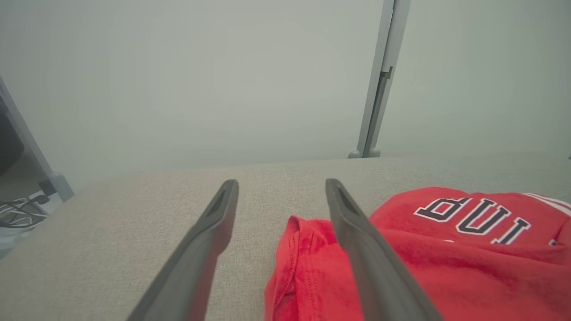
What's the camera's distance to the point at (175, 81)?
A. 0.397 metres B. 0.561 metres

B

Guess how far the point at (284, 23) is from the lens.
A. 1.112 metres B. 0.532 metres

B

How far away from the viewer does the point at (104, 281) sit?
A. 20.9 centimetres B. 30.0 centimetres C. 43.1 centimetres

A

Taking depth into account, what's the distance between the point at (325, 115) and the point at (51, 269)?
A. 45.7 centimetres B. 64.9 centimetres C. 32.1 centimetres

B

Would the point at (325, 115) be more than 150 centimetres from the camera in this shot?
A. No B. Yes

A

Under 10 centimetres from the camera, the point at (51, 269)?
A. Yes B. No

B

